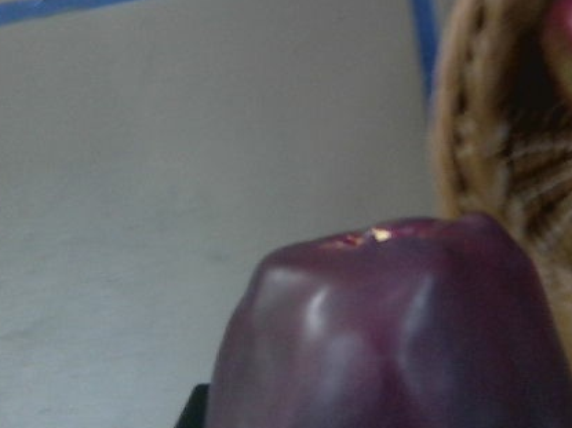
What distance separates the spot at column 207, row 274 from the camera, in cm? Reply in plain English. The distance between the lens and the spot at column 207, row 274 is 29.9 cm.
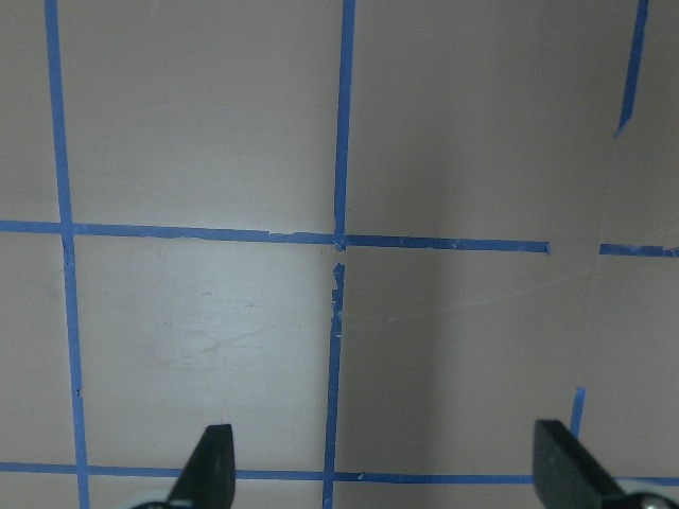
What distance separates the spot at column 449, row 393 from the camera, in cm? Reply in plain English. The distance between the lens and the spot at column 449, row 393 is 47.7 cm.
